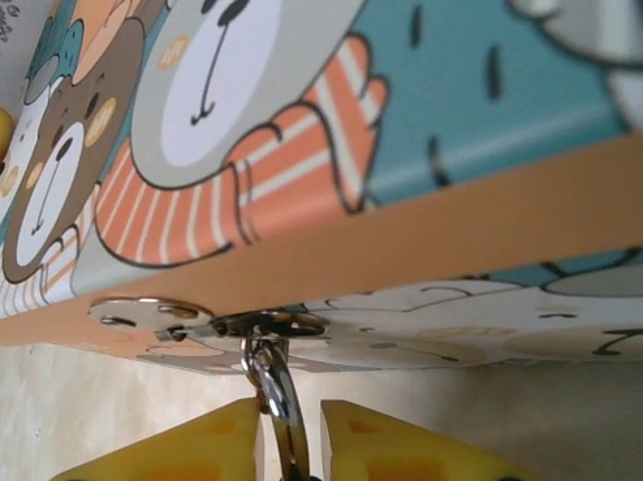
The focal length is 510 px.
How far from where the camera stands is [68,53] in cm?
10.3

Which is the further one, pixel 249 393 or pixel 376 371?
pixel 249 393

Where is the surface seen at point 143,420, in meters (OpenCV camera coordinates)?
(-0.062, 0.063, 0.175)

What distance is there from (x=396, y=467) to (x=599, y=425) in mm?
36

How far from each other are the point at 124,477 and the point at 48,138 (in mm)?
67

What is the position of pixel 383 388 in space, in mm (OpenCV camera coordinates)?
(13, 32, 113)

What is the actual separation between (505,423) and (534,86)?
79 millimetres

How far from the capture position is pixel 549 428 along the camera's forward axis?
89 millimetres

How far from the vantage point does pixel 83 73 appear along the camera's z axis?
0.295 ft

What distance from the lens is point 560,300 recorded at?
0.056m

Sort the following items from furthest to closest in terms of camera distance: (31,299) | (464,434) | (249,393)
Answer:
(249,393) > (464,434) > (31,299)

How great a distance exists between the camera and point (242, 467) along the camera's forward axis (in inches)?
2.65

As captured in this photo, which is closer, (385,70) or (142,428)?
(385,70)

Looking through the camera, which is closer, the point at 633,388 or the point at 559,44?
the point at 559,44

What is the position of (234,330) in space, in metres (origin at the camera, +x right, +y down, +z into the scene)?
(-0.013, 0.013, 0.075)

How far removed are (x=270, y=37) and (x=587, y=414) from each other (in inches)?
3.03

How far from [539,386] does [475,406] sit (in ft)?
0.041

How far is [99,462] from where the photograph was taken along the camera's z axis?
0.222 feet

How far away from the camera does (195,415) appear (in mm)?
156

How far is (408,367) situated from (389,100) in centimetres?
8.0

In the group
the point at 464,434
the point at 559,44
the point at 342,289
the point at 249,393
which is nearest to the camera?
the point at 559,44

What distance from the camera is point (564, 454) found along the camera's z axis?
86 mm

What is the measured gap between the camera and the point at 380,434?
0.255ft
